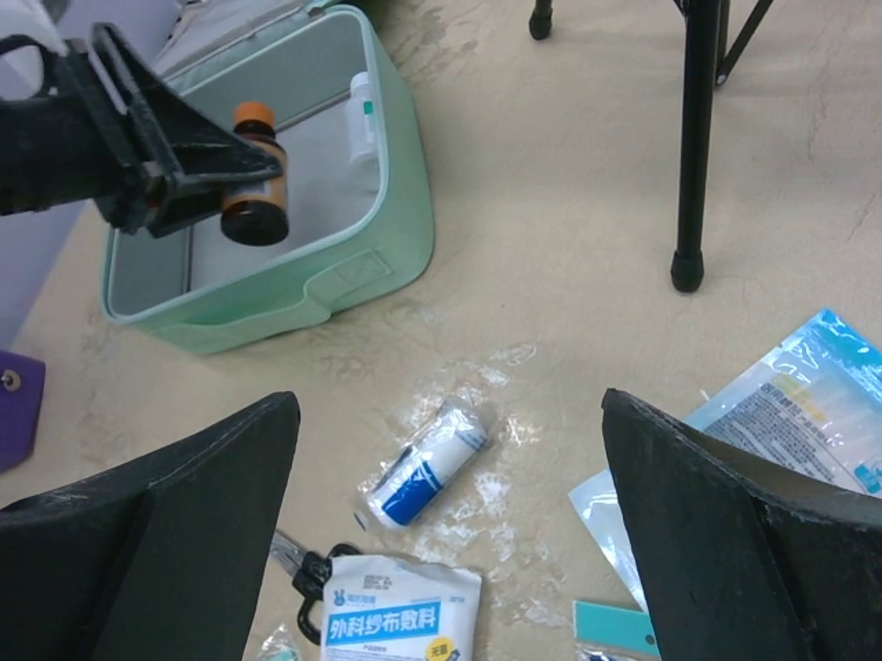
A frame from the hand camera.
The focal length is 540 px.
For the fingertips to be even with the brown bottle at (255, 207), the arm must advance 21cm.
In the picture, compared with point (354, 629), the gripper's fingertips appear higher.
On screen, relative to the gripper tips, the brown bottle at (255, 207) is higher.
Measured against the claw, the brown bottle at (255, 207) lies left.
